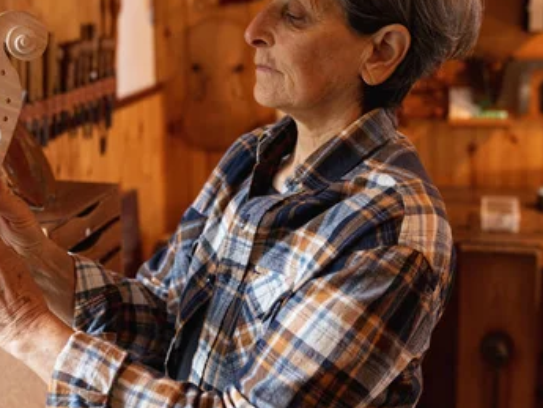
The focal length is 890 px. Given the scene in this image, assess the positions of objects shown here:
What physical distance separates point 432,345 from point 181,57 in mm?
1503

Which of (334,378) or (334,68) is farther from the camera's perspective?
(334,68)

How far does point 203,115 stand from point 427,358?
1.29 metres

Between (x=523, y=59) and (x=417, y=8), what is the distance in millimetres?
2187

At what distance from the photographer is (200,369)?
4.13 feet

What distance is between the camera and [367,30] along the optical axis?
1.24 metres

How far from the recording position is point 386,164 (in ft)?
3.96

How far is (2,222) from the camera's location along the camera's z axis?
1.24 metres

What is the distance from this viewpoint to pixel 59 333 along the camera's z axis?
107 cm

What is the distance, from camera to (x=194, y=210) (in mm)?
1454

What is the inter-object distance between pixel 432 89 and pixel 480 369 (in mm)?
1136

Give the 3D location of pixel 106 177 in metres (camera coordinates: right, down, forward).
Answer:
(-0.55, -0.09, 2.95)

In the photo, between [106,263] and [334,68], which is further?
[106,263]

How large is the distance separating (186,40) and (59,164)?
1.27 meters

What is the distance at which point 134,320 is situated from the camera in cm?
141

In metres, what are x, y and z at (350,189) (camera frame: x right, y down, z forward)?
(0.10, -0.02, 1.18)

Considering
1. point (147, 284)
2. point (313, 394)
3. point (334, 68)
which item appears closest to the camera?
point (313, 394)

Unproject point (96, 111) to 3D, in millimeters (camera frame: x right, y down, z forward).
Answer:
(-529, -281, 2690)

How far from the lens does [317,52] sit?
1244mm

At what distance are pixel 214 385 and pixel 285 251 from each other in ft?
0.70

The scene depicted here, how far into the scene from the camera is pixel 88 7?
108 inches

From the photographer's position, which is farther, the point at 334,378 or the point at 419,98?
the point at 419,98

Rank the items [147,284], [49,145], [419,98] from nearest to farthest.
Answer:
1. [147,284]
2. [49,145]
3. [419,98]
